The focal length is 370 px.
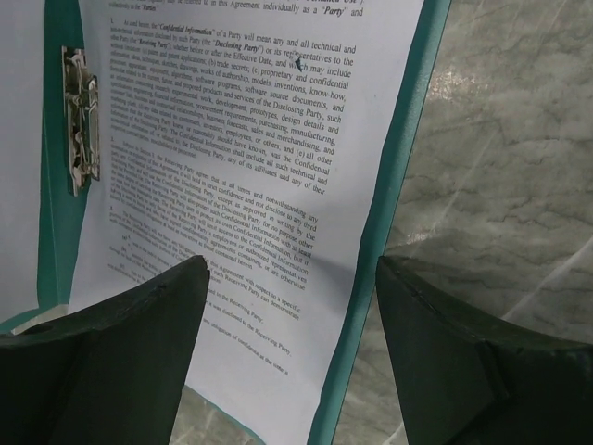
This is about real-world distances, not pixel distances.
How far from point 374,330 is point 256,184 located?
86 millimetres

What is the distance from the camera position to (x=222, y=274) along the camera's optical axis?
0.202 meters

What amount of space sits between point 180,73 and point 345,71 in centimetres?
9.5

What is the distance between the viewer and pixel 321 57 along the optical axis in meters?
0.144

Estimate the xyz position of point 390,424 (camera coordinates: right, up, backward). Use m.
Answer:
(0.040, -0.092, -0.164)

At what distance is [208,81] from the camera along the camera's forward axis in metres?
0.179

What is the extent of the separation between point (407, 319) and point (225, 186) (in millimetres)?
116

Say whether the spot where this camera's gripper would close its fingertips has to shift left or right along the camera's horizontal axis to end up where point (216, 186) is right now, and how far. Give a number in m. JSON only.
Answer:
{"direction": "left", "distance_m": 0.040}

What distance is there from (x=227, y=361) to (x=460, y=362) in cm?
17.2

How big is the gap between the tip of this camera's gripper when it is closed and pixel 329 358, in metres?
0.057

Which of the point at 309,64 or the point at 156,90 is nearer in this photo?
the point at 309,64

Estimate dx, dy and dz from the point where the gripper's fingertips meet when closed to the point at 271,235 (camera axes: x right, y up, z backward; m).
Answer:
(-0.010, 0.012, -0.028)

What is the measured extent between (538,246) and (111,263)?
257 millimetres

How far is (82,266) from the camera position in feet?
0.898

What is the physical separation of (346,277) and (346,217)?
0.089ft

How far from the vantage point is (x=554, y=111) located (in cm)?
11.0

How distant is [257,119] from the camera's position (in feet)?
0.548

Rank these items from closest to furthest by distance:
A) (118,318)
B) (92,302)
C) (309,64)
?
1. (118,318)
2. (309,64)
3. (92,302)

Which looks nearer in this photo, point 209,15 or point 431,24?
point 431,24

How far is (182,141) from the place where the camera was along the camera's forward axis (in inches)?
7.76

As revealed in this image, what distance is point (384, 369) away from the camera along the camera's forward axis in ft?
0.525

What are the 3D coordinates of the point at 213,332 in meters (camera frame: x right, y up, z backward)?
(-0.053, -0.066, -0.218)

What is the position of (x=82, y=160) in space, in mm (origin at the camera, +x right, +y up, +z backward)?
(-150, 41, -247)

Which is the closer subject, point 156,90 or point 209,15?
point 209,15

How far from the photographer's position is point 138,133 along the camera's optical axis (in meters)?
0.217

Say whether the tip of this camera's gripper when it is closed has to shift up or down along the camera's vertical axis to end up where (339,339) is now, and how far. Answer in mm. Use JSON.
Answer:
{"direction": "down", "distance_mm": 36}

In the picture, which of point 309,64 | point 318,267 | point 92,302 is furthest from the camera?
point 92,302
